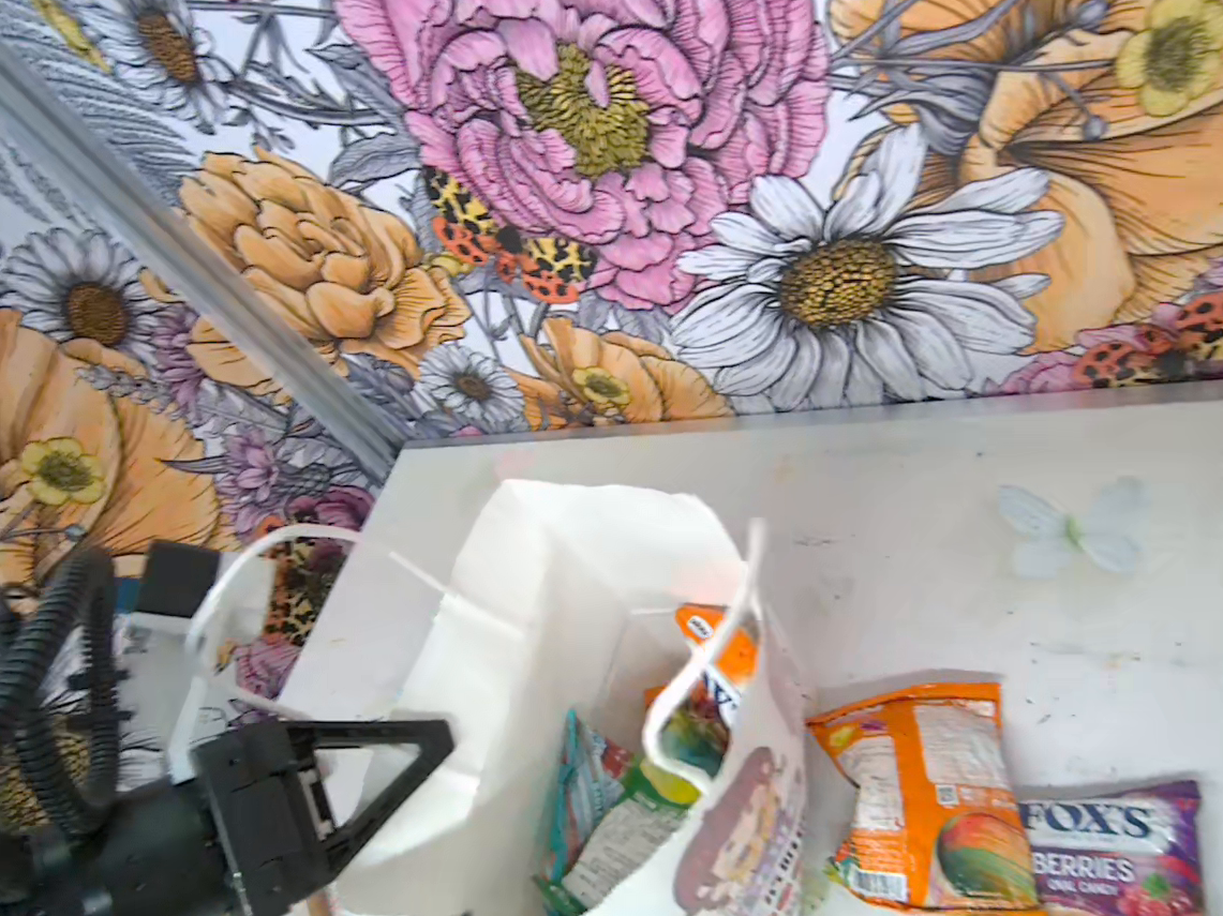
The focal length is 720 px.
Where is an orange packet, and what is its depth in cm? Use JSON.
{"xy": [936, 850], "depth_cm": 42.8}
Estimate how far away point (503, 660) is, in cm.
38.3
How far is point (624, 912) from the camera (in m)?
0.274
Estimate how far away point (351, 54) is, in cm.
53.1
